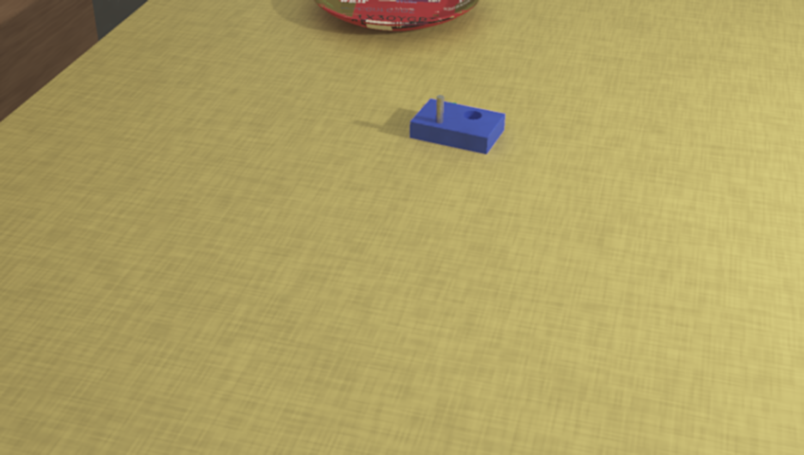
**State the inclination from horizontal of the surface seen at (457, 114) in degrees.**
0

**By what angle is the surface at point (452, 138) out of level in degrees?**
90

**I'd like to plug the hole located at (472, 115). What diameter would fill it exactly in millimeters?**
16

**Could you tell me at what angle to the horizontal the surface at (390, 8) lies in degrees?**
0

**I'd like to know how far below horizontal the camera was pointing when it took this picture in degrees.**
34

